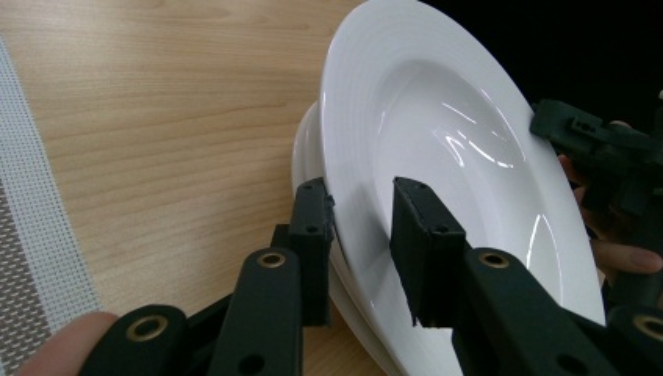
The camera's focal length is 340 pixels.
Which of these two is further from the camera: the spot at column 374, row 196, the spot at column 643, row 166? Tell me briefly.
The spot at column 643, row 166, by depth.
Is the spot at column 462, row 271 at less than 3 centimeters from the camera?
nope
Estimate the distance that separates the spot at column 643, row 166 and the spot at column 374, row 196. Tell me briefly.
Estimated: 21.1 centimeters.
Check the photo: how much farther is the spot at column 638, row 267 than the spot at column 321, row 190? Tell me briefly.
11.6 centimeters more distance.
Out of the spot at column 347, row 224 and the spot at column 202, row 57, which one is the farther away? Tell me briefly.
That would be the spot at column 202, row 57.
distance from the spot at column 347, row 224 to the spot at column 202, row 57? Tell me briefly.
They're about 17.6 centimeters apart.
